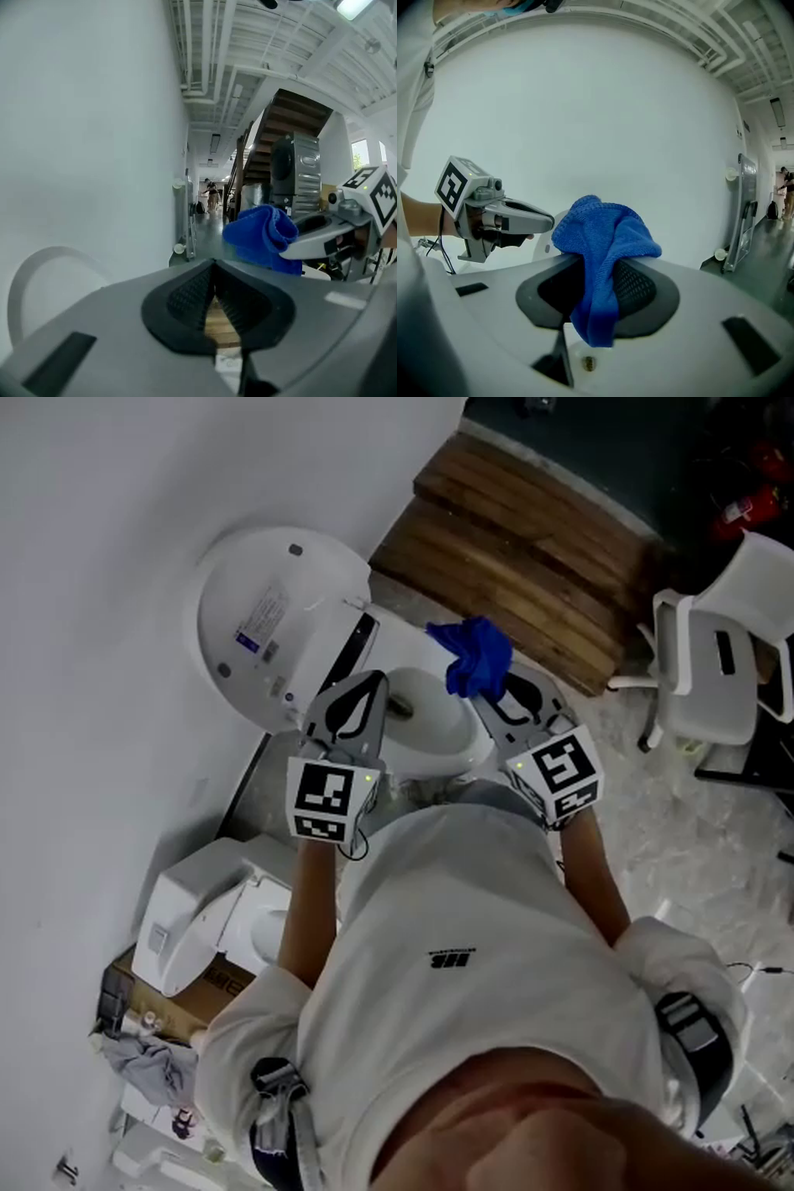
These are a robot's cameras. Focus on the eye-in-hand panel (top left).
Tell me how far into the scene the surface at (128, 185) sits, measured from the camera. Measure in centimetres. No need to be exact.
around 60 centimetres
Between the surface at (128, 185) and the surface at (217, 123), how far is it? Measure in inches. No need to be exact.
around 99 inches
